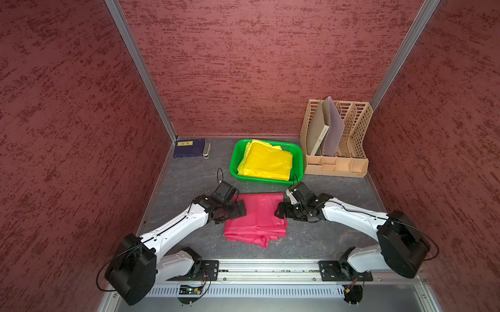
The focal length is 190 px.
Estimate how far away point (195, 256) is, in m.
0.661
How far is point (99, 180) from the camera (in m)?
0.672
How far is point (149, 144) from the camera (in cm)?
99.0
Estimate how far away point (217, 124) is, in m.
1.183
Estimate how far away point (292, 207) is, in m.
0.774
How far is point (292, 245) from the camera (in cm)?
82.0
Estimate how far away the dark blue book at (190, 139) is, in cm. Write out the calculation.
Edges: (176, 140), (205, 138)
Physical size ≈ 17.9 cm
Size in pixels = √((205 - 176)² + (140 - 138)²) = 29 px
Distance from the camera = focal length · physical size / size in pixels = 190 · 17.9 / 29 = 117.3 cm
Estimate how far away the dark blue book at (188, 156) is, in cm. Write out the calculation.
Edges: (173, 157), (203, 155)
Physical size ≈ 18.1 cm
Size in pixels = √((203 - 173)² + (157 - 155)²) = 30 px
Distance from the camera = focal length · physical size / size in pixels = 190 · 18.1 / 30 = 114.6 cm
